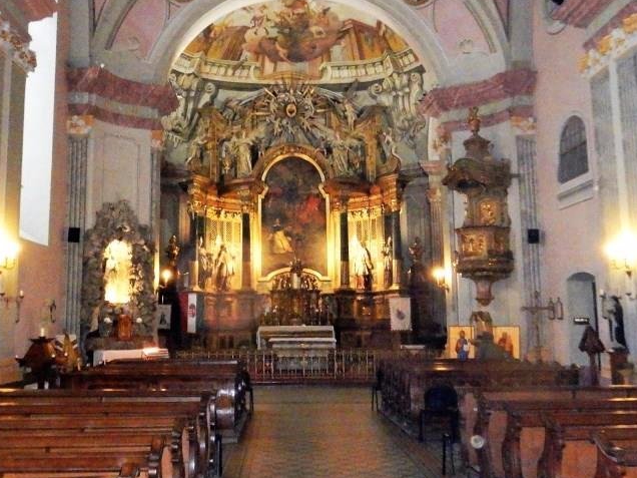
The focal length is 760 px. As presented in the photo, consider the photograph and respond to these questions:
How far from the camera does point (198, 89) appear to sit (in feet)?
75.9

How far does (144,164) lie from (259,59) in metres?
8.27

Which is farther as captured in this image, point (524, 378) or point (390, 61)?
point (390, 61)

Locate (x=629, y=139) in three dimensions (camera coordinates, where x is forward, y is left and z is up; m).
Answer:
(10.28, -4.16, 1.33)

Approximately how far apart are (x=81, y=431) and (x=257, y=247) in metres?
18.8

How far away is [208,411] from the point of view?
717 centimetres

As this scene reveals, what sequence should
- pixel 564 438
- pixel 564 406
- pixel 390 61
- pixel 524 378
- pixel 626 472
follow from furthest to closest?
pixel 390 61 > pixel 524 378 > pixel 564 406 > pixel 564 438 > pixel 626 472

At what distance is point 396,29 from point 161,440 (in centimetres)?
1468

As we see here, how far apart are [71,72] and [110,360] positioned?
5919 mm

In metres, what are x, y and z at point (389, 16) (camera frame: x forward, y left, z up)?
(17.41, -1.63, 5.12)

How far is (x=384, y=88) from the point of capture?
76.1 ft

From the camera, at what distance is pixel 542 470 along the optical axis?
5.22 m

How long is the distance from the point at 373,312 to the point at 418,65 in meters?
7.36

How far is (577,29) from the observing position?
43.3 ft

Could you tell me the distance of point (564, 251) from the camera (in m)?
14.0

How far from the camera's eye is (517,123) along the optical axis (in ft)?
51.1

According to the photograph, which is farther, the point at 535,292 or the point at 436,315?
the point at 436,315

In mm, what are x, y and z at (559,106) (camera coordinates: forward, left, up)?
(14268, -4491, 2472)

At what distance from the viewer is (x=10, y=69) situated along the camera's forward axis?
34.4ft

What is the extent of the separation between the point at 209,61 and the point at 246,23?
5.71ft

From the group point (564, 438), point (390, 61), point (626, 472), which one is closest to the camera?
point (626, 472)

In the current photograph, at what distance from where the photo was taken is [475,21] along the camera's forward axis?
16336 mm

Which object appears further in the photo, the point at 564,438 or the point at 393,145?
the point at 393,145
